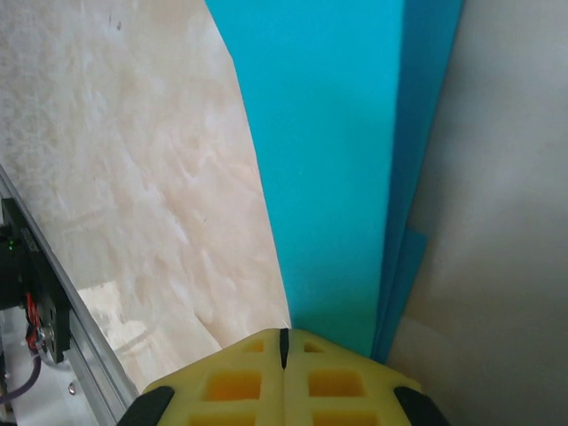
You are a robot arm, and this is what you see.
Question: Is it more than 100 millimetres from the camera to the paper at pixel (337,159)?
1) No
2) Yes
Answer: 1

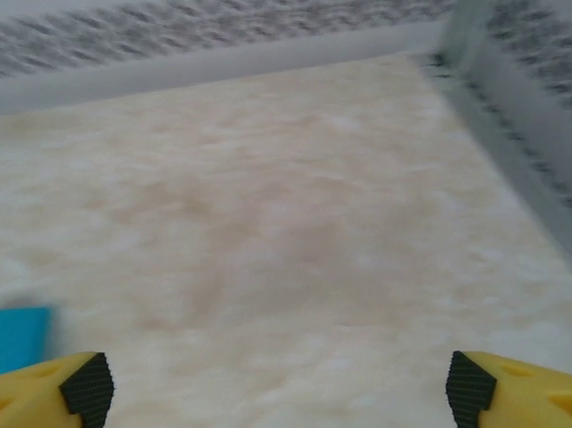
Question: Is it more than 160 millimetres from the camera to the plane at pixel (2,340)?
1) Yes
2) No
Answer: 1

